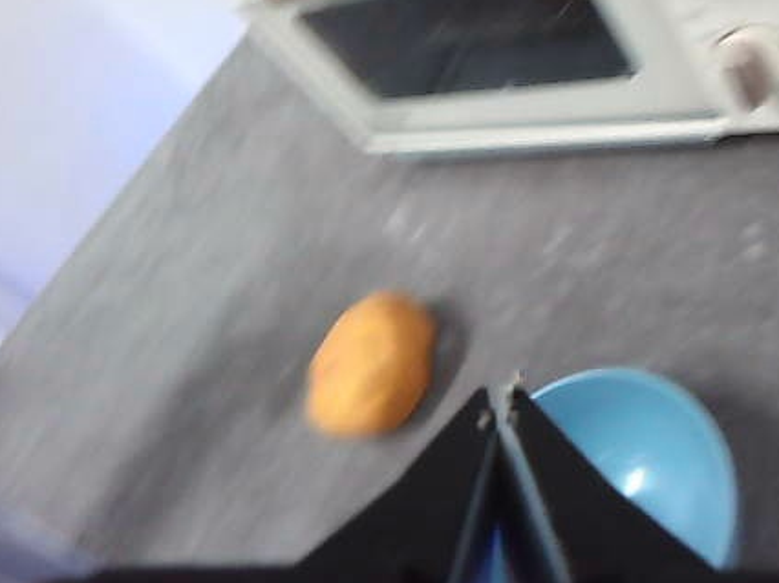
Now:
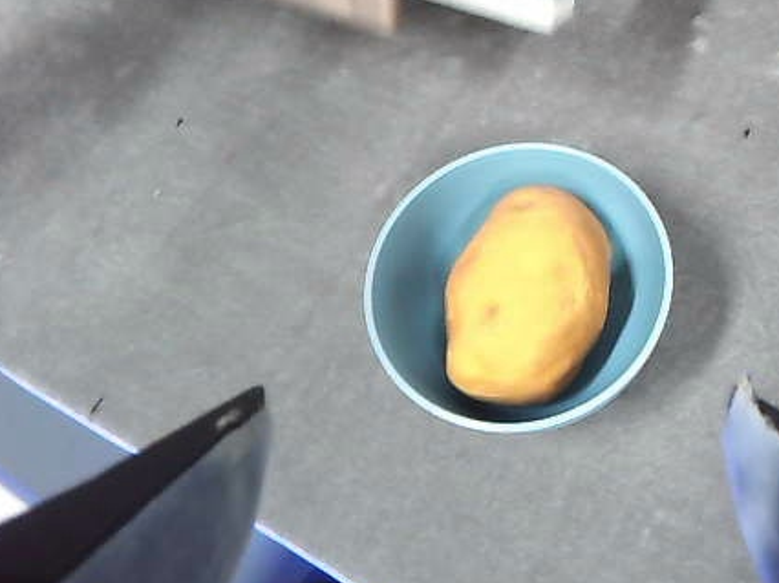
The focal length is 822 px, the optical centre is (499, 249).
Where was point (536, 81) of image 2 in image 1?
[612, 311]
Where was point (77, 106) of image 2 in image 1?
[244, 411]
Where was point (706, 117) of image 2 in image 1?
[773, 317]
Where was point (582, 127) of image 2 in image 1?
[658, 347]
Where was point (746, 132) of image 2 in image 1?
out of view
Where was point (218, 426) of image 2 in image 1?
on the gripper
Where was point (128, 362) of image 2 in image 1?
out of view
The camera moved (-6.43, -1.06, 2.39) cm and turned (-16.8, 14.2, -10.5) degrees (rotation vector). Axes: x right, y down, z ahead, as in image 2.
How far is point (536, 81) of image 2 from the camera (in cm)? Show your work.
Same point in image 1: (612, 311)
Lens distortion: small
With the camera's turn undone = (612, 311) rotated by (16.8, -14.2, 10.5) degrees = (416, 68)
Parallax in x = 416 − 536 = -120 px
Pixels from centre = 416 − 499 = -83 px
Depth = (focal length × move right − pixels from centre × move ahead) / parallax = (822 × (-6.43) − (-83) × 2.39) / (-120) = (-5285.46 − (-198.37)) / (-120) = -5087.09 / (-120) = 42.4 cm
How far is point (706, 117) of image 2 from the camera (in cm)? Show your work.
Same point in image 1: (773, 317)
Lens distortion: small
With the camera's turn undone = (773, 317) rotated by (16.8, -14.2, 10.5) degrees = (567, 105)
Parallax in x = 567 − 706 = -139 px
Pixels from centre = 567 − 499 = 68 px
Depth = (focal length × move right − pixels from centre × move ahead) / parallax = (822 × (-6.43) − 68 × 2.39) / (-139) = (-5285.46 − 162.52) / (-139) = -5447.98 / (-139) = 39.2 cm
